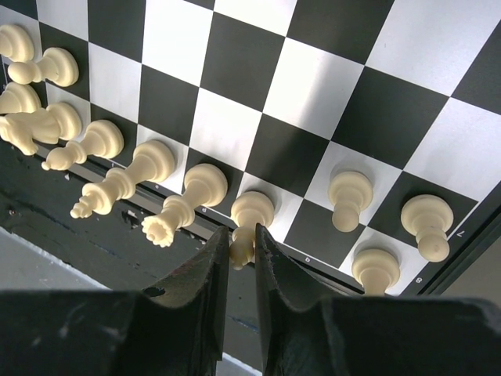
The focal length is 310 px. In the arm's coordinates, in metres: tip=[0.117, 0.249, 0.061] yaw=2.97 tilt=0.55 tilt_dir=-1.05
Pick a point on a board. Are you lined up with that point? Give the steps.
Board: pixel (286, 93)
Spot straight below the gripper: (246, 227)
Offset right in the image ≈ 0.011 m
Offset up in the image ≈ 0.062 m
Image right, in the arm's axes = (cos(yaw), sin(yaw)) = (cos(2.97), sin(2.97)) = (-0.985, 0.171)
Image up, in the arm's axes = (-sin(yaw), cos(yaw)) = (-0.171, -0.985)
Move = offset right × image right + offset up × image up = 0.011 × (-0.985, 0.171) + 0.062 × (-0.171, -0.985) = (-0.021, -0.059) m
New position = tip + move = (0.117, 0.249) + (-0.021, -0.059) = (0.096, 0.190) m
Distance to move = √((-0.021)² + (-0.059)²) = 0.063 m
Lined up (within 0.02 m)? 0.063 ≥ 0.02, so no
